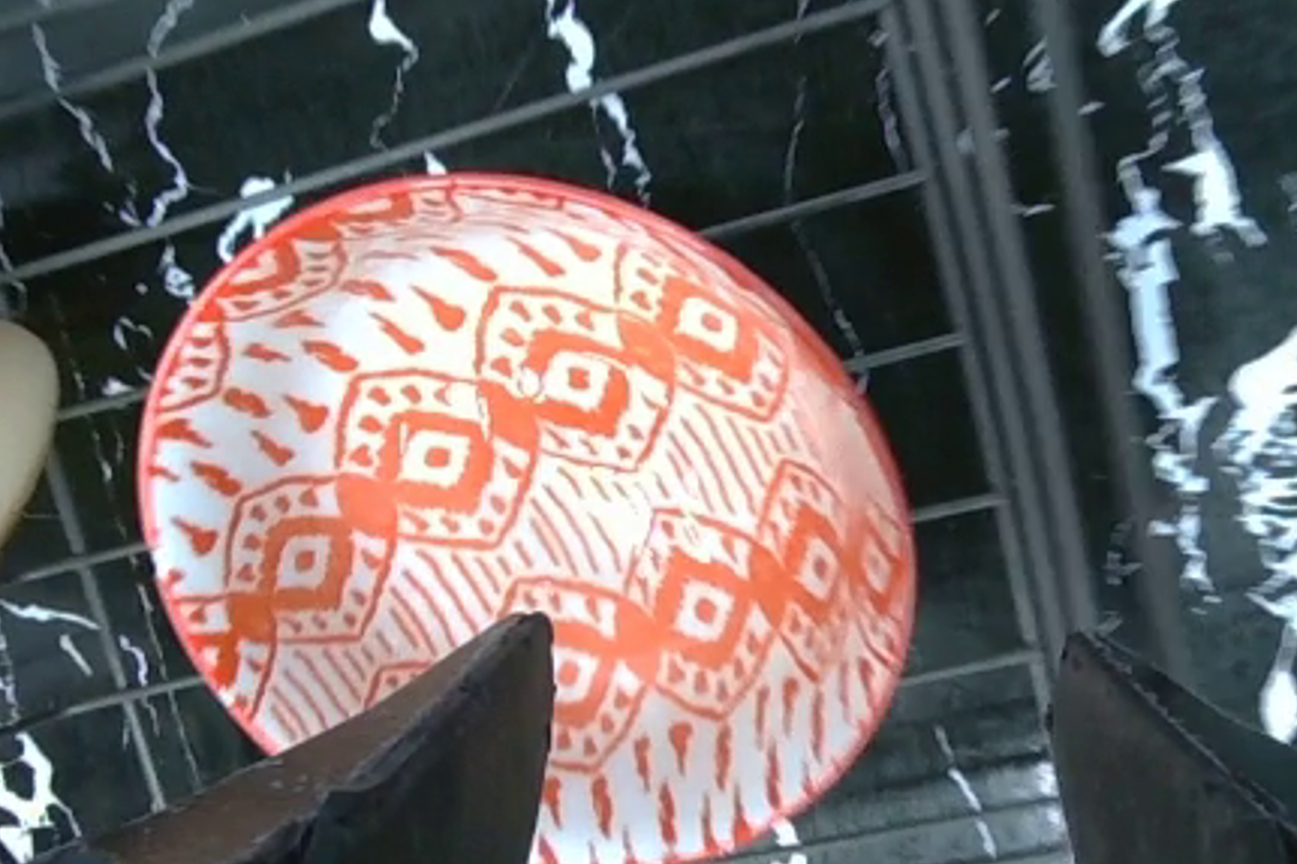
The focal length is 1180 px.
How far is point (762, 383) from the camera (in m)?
0.195
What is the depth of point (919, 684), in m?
0.250
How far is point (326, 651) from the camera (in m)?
0.198
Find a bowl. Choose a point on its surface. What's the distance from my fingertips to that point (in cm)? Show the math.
Where the fingertips would meet: pixel (792, 657), depth ≈ 14.9 cm
Bowl: pixel (525, 522), depth ≈ 21.2 cm
Forward = object depth - fingertip depth = 21.2 - 14.9 = 6.3 cm
Right of the fingertips ≈ -4.9 cm
Down from the fingertips ≈ -1.6 cm
Straight-line distance = √(forward² + right² + down²) = √(6.3² + (-4.9)² + (-1.6)²) = 8.1 cm
